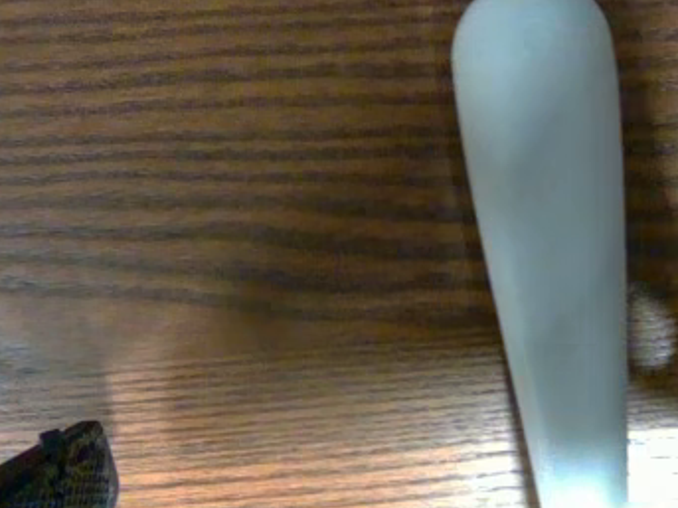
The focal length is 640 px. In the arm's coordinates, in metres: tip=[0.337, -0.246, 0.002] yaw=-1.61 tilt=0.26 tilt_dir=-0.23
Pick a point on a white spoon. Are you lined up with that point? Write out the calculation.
White spoon: at (532, 50)
Spot straight below the gripper: (419, 424)
Error right in the image ≈ 0.015 m
Error up in the image ≈ 0.059 m
Image right, in the arm's axes = (cos(yaw), sin(yaw)) = (cos(-1.61), sin(-1.61)) = (-0.039, -0.999)
Image up, in the arm's axes = (-sin(yaw), cos(yaw)) = (0.999, -0.039)
Move = error right · image right + error up · image up = 0.015 · (-0.039, -0.999) + 0.059 · (0.999, -0.039) = (0.058, -0.017) m
Goal = tip + move = (0.337, -0.246) + (0.058, -0.017) = (0.395, -0.263) m
Distance to move = √(0.058² + (-0.017)²) = 0.060 m
Lined up (within 0.02 m)? 0.060 ≥ 0.02, so no
